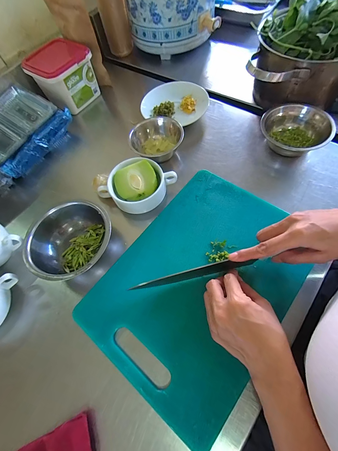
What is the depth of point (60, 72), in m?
0.487
